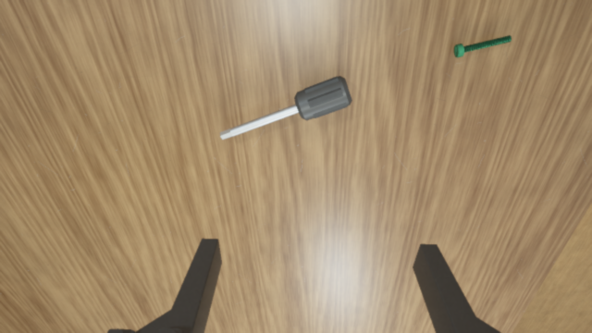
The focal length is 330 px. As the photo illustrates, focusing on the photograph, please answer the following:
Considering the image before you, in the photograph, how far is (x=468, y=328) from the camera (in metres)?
0.10

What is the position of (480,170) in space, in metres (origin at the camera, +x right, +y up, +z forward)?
(0.172, -0.004, 0.305)

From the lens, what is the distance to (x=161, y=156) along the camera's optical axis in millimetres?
300

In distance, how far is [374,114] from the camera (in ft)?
0.90

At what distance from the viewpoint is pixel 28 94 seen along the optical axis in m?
0.27

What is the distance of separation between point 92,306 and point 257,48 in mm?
408

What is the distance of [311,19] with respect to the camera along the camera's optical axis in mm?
234

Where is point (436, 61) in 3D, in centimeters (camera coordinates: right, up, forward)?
(10.7, 8.0, 24.9)

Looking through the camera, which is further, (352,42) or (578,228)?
(578,228)

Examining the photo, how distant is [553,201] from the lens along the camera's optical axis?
325 millimetres

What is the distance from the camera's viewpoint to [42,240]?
36.3 cm

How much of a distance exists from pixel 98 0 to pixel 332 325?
0.44m

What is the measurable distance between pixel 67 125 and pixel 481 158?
367 millimetres

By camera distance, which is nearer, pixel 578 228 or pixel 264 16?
pixel 264 16

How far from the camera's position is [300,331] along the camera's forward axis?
0.46 m

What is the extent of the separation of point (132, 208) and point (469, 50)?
1.096 ft

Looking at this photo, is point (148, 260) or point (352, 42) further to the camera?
point (148, 260)
